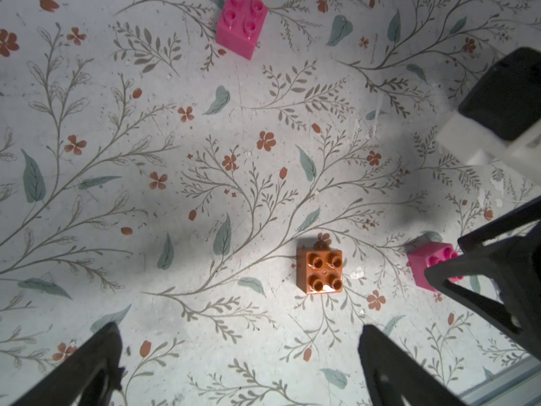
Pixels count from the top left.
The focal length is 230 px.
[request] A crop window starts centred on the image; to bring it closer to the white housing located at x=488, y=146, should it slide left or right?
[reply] right
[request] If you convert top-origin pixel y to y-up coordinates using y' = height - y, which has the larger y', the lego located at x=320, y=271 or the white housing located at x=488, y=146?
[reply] the white housing
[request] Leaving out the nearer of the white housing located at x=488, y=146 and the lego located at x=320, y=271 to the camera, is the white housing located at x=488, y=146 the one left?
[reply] no
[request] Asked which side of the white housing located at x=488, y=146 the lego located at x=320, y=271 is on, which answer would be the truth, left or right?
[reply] left
